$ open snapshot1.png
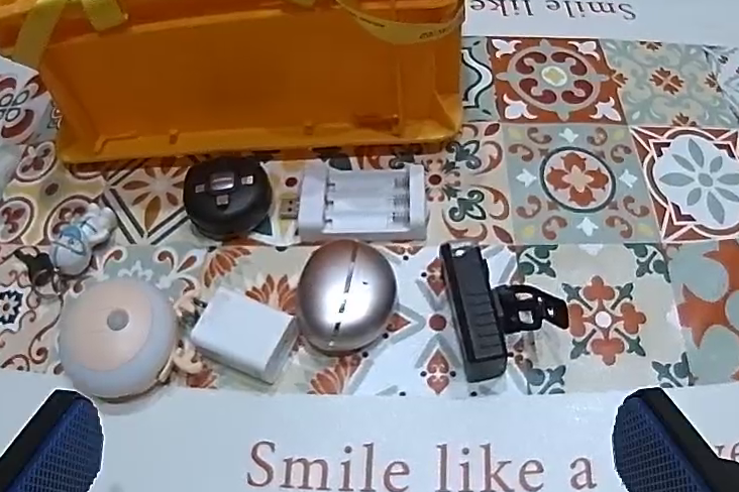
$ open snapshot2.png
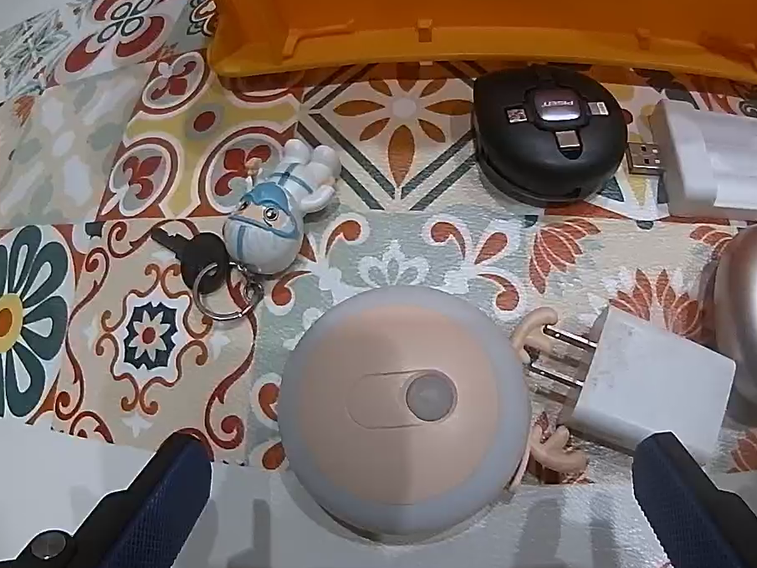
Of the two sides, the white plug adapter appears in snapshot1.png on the left.
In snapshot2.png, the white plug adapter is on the right.
